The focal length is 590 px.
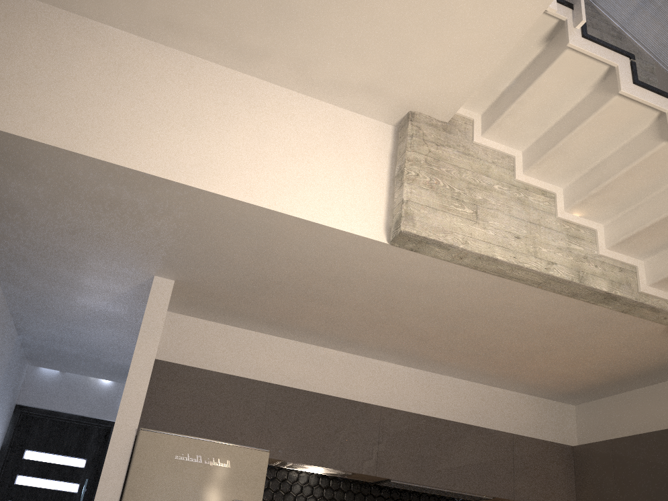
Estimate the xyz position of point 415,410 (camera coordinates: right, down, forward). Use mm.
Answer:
(695, 1370, 5028)

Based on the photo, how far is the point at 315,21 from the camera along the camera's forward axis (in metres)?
3.07

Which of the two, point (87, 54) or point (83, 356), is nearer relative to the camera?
point (87, 54)

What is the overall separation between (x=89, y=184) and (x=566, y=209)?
273 cm

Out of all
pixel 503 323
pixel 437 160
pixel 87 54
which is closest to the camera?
pixel 87 54

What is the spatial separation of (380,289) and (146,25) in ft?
6.70

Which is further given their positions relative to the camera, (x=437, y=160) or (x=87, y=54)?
(x=437, y=160)

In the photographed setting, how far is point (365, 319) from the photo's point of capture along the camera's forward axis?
4.32 m

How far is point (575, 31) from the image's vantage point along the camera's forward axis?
2966 millimetres

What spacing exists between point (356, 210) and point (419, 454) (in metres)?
2.20

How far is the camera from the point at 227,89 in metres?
3.35

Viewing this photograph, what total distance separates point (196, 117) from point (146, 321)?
4.78 feet

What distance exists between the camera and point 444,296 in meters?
3.83

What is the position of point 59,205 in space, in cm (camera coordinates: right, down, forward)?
(-154, -25, 334)

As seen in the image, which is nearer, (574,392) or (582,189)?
(582,189)

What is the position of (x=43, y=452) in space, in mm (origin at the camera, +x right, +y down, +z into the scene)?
(-3187, 2223, 6419)

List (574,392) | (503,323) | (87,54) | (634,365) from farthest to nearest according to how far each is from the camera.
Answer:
1. (574,392)
2. (634,365)
3. (503,323)
4. (87,54)

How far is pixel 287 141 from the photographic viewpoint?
3353mm

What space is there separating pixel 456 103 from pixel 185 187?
5.26 feet

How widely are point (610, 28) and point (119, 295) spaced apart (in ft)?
14.0

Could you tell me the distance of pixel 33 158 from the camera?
9.72ft

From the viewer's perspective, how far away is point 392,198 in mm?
3455

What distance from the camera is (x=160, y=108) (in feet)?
10.3
